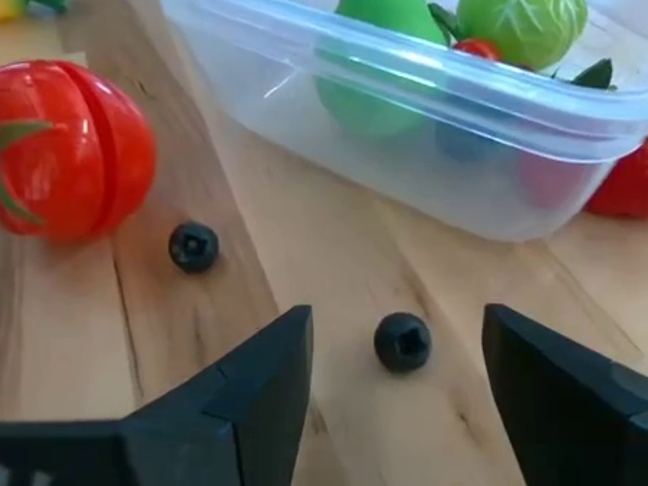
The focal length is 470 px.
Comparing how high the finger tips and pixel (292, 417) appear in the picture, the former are higher.
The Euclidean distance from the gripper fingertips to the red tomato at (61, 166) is 0.102 meters.
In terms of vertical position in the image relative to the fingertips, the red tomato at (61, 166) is further up.
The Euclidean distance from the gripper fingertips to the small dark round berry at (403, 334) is 0.016 meters.
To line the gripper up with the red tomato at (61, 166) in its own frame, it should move 0.092 meters to the left and 0.031 meters up.
